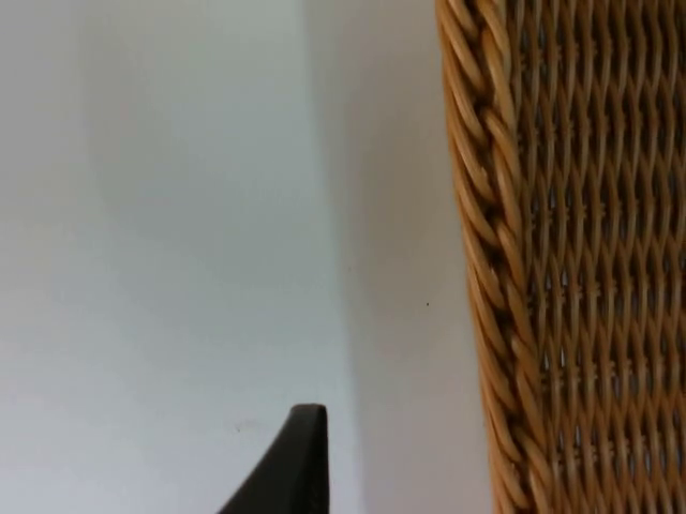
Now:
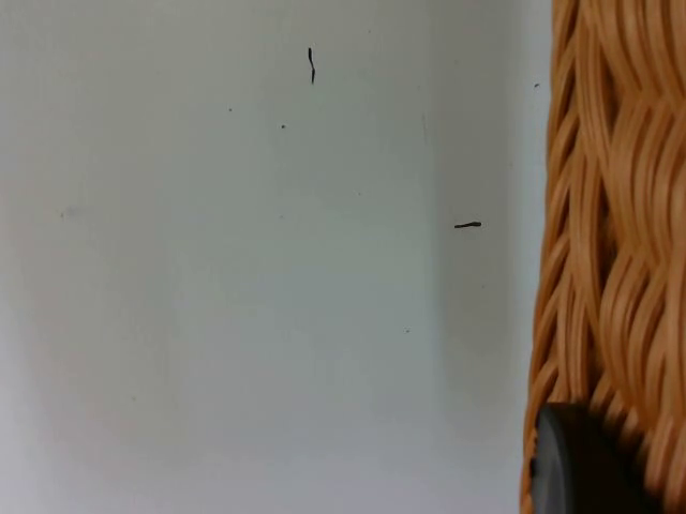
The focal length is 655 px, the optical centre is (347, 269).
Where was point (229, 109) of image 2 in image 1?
[419, 301]
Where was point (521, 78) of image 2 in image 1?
out of view
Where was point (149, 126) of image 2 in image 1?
[328, 324]
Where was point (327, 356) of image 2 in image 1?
out of view
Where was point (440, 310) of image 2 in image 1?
out of view
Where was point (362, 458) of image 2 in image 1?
out of view
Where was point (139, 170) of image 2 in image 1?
[314, 374]
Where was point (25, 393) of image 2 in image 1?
out of view
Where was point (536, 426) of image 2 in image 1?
on the gripper
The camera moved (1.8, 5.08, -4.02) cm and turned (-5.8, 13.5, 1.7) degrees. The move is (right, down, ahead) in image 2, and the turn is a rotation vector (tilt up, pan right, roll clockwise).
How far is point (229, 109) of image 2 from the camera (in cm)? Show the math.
In image 1: (419, 301)
Lens distortion: small
With the camera's turn undone = (419, 301) rotated by (5.8, -13.5, -1.7) degrees = (264, 234)
Parallax in y = 234 - 109 = 125 px
Pixels from centre = 234 - 269 = -35 px
Depth = (focal length · move down - pixels from centre · move ahead) / parallax = (655 · 5.08 - (-35) · (-4.02)) / 125 = (3327.4 - 140.7) / 125 = 3186.7 / 125 = 25.5 cm
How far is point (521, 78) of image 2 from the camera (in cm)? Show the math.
In image 1: out of view, so can't triangulate
Depth ≈ 30.2 cm
